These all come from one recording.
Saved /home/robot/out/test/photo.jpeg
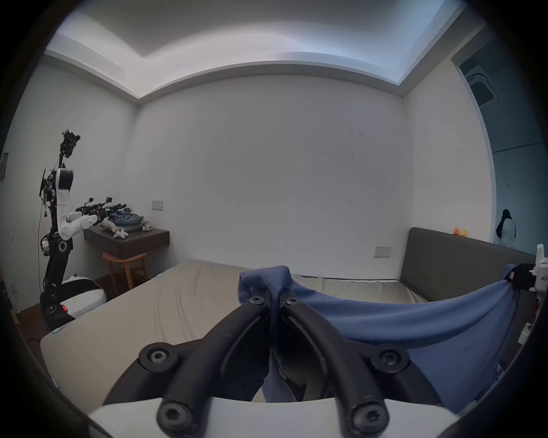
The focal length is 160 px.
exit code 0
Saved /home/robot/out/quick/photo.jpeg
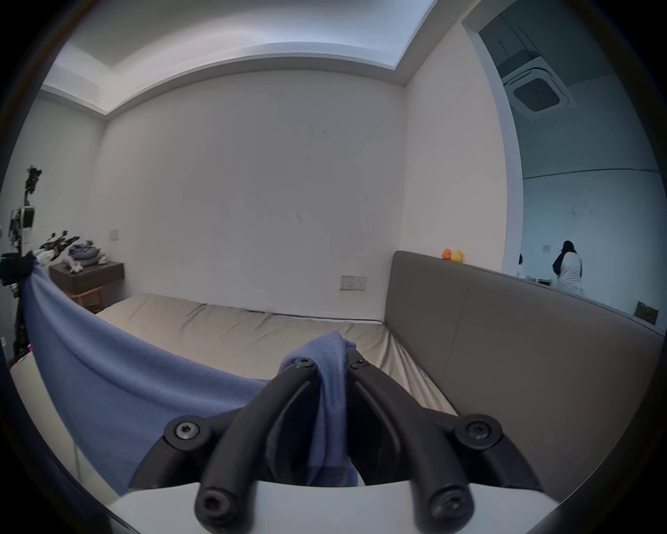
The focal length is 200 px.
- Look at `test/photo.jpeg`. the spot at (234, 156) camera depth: 126 cm
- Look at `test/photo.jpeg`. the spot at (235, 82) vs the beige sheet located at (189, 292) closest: the beige sheet located at (189, 292)
